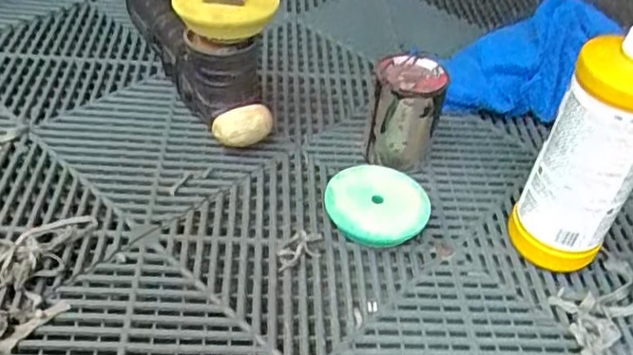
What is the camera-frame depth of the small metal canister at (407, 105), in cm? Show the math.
Edges: (417, 55), (389, 167)
Actual span parallel to the image plane ≈ 12.1 cm
Apparent span = √((417 - 389)² + (167 - 55)²) = 115 px
Focal length ≈ 650 px
Distance = focal length × actual span / apparent span = 650 × 12.1 / 115 = 68.4 cm
